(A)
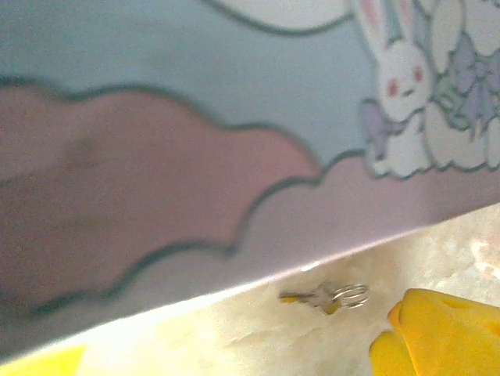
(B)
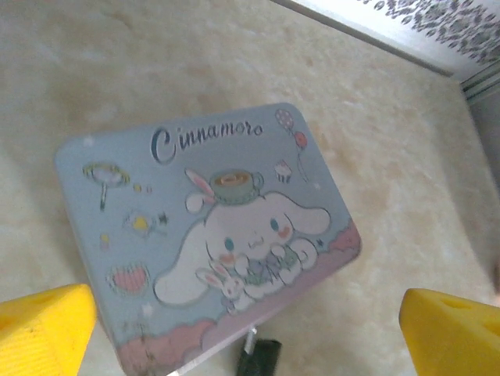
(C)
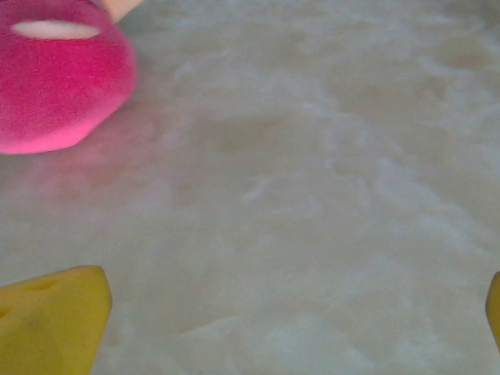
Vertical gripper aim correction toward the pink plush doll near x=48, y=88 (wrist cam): up
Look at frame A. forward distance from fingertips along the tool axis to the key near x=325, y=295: 52 mm
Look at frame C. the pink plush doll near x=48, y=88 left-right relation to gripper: left
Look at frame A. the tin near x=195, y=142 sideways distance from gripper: 6 mm to the left
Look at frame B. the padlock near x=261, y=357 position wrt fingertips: 8 mm to the right, 136 mm down and 77 mm forward
